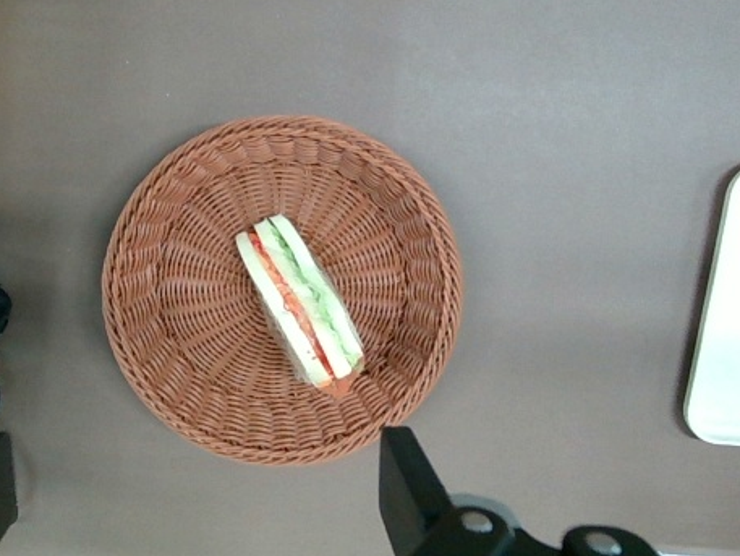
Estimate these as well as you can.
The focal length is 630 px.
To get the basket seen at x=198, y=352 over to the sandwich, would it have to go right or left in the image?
right
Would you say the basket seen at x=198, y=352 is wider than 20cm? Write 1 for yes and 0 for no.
1
